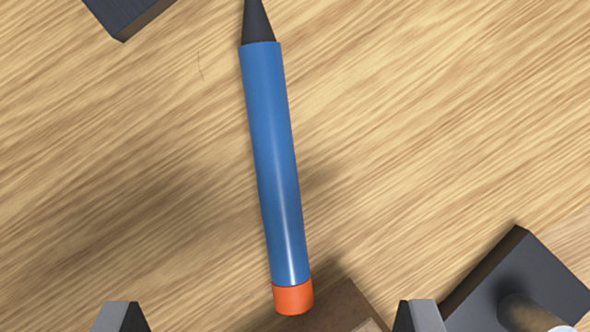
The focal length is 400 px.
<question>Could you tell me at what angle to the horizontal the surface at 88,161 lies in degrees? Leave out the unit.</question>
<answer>0</answer>
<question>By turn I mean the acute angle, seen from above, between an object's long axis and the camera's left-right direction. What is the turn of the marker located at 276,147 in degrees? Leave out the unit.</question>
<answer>83</answer>
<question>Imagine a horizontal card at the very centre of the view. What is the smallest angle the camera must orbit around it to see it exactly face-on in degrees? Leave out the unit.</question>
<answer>9</answer>
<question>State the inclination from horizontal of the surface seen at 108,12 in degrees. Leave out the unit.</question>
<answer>0</answer>
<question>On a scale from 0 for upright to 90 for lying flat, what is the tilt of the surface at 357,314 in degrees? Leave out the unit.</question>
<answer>0</answer>
